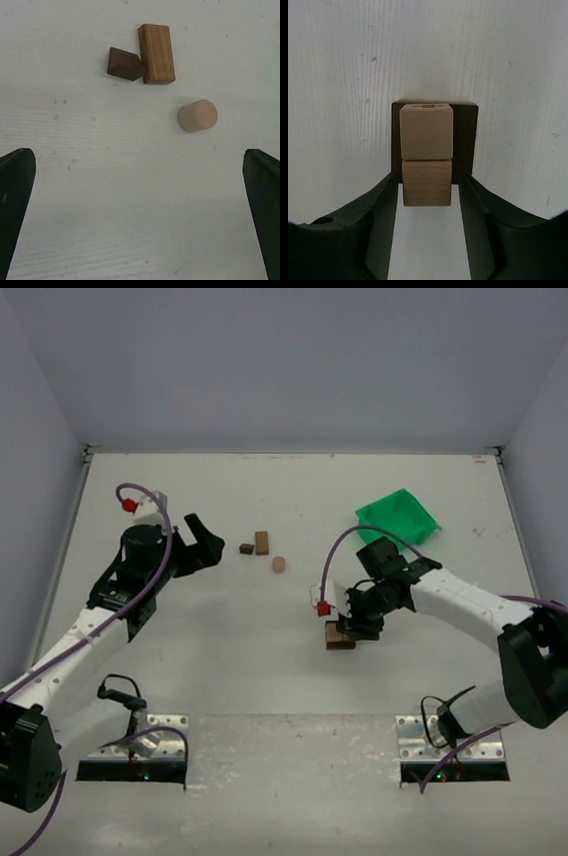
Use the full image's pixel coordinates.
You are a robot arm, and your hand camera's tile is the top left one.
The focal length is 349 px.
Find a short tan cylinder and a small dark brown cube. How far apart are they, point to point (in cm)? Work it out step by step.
Short tan cylinder: at (198, 116), depth ≈ 34.0 cm
Small dark brown cube: at (124, 64), depth ≈ 32.3 cm
Gap across the image ≈ 8.6 cm
Depth gap = 34.0 - 32.3 = 1.7 cm
Straight-line distance = sqrt(gap across the image^2 + depth gap^2) = sqrt(8.6^2 + 1.7^2) = 8.8 cm
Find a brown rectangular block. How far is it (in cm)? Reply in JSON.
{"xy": [156, 53], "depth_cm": 34.7}
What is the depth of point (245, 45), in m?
0.43
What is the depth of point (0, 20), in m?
0.29
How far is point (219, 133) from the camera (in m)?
0.39
